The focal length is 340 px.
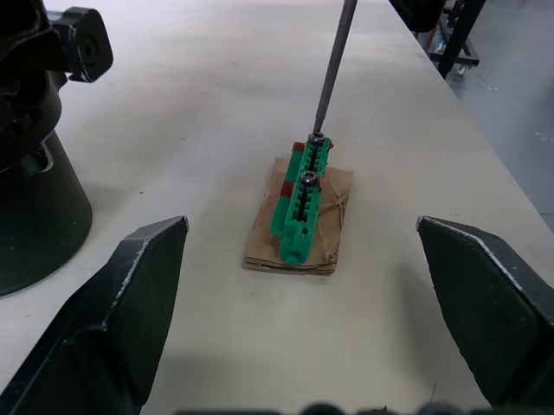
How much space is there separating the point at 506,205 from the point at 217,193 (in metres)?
0.11

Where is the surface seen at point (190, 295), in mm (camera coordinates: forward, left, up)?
(93, 24, -25)

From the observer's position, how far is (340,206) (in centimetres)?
11.5

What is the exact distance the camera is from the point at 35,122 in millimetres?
73

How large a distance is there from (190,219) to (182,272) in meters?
0.02

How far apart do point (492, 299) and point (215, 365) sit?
0.206 feet

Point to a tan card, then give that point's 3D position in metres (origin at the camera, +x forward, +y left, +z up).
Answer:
[330, 218], at (0.111, -0.017, -0.004)

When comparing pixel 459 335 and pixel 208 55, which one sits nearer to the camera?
pixel 459 335

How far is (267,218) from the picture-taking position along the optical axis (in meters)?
0.11

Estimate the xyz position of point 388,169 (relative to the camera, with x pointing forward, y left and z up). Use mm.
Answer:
(133, -43, 14)

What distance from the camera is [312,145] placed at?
114mm

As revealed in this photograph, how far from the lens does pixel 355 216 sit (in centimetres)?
11.5

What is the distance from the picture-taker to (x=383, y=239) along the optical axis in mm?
109

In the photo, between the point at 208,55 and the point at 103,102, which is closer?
the point at 103,102

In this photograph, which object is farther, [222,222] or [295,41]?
[295,41]

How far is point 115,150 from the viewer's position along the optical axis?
0.14m

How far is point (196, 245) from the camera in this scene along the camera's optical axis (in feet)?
0.34

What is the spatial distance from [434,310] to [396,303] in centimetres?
1.1
